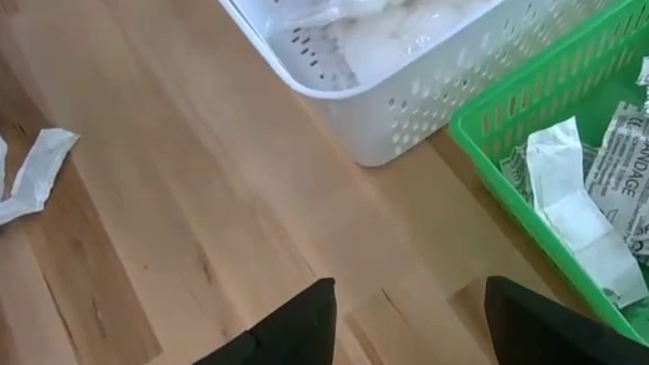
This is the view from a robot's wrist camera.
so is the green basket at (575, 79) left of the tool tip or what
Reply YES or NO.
NO

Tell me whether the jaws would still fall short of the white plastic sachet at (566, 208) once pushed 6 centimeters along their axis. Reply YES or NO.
YES

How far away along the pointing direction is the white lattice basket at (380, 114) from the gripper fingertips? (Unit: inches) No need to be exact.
3 inches more.

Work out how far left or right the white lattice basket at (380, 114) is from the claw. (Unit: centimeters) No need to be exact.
Close to 1 centimeter left.

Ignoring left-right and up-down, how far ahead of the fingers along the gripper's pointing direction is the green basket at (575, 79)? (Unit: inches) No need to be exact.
4 inches or so.

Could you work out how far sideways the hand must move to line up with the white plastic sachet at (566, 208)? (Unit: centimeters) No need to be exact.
About 7 centimeters right.

